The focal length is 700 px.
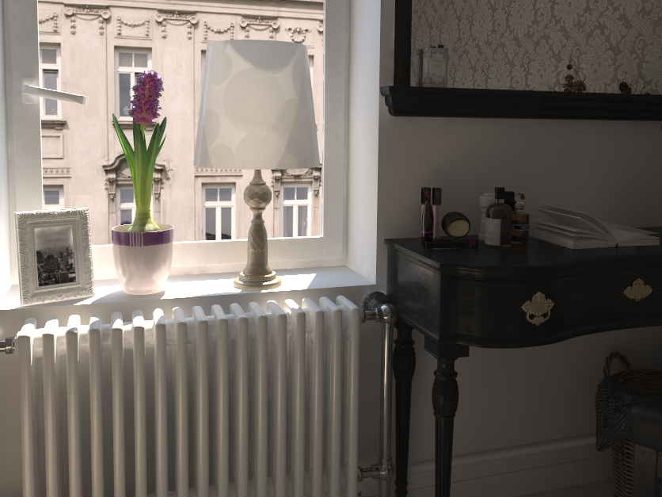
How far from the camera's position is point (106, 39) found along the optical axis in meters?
1.88

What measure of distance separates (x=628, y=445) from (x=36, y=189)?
5.92 feet

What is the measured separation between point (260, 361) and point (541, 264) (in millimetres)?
709

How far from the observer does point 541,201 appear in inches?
81.9

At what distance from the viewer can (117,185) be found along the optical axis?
77.2 inches

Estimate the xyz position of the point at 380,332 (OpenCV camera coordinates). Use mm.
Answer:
(141, 235, 1997)

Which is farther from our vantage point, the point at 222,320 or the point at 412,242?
the point at 412,242

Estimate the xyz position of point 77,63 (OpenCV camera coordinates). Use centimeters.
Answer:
(-68, -50, 187)

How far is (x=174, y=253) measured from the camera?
2.03 m

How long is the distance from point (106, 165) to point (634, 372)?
1739mm

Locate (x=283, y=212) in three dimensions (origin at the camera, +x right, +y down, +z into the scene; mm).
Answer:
(-144, -108, 2113)

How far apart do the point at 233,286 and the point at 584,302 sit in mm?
913

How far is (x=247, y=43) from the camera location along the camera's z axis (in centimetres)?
171

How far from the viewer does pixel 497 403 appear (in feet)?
7.07

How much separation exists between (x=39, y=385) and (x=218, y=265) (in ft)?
1.89

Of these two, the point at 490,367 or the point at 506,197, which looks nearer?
the point at 506,197

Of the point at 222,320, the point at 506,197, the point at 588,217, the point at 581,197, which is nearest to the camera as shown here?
the point at 222,320

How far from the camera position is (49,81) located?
73.3 inches

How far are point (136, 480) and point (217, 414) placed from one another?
0.23 m

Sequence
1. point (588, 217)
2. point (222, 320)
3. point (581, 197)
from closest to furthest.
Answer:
point (222, 320), point (588, 217), point (581, 197)

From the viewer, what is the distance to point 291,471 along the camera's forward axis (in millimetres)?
1854

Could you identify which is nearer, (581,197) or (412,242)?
(412,242)

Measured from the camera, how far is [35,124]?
1.86 m
